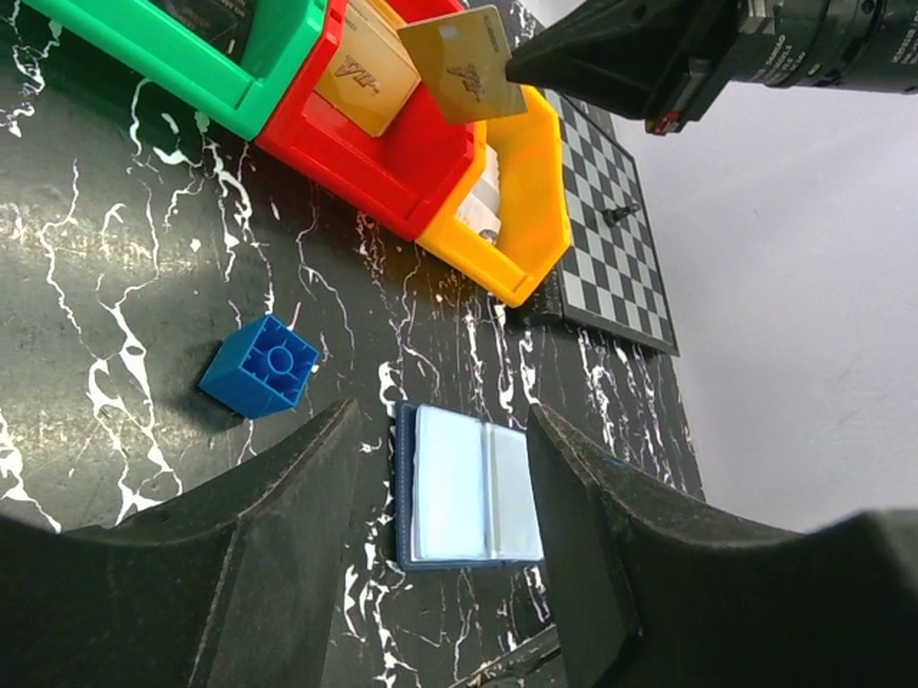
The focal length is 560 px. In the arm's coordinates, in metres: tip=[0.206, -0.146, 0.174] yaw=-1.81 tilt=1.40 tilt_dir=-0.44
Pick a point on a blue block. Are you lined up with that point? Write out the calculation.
Blue block: pixel (261, 366)
Going straight down, the gripper lands at: (163, 489)
Error right in the picture ≈ 0.015 m
Error up in the picture ≈ 0.052 m
Picture right, in the arm's axes = (cos(yaw), sin(yaw)) = (cos(-1.81), sin(-1.81)) = (-0.237, -0.972)
Picture up, in the arm's axes = (-sin(yaw), cos(yaw)) = (0.972, -0.237)
Move = error right × picture right + error up × picture up = 0.015 × (-0.237, -0.972) + 0.052 × (0.972, -0.237) = (0.047, -0.027) m
Goal = tip + move = (0.206, -0.146) + (0.047, -0.027) = (0.253, -0.173) m
Length of the move = √(0.047² + (-0.027)²) = 0.054 m
Lined up (within 0.02 m)? 0.054 ≥ 0.02, so no
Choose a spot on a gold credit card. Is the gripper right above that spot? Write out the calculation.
Gold credit card: pixel (462, 65)
Going straight down, the gripper lands at: (163, 489)
Error right in the picture ≈ 0.061 m
Error up in the picture ≈ 0.229 m
Picture right, in the arm's axes = (cos(yaw), sin(yaw)) = (cos(-1.81), sin(-1.81)) = (-0.237, -0.972)
Picture up, in the arm's axes = (-sin(yaw), cos(yaw)) = (0.972, -0.237)
Move = error right × picture right + error up × picture up = 0.061 × (-0.237, -0.972) + 0.229 × (0.972, -0.237) = (0.208, -0.114) m
Goal = tip + move = (0.206, -0.146) + (0.208, -0.114) = (0.414, -0.260) m
Length of the move = √(0.208² + (-0.114)²) = 0.237 m
Lined up (within 0.02 m)? 0.237 ≥ 0.02, so no
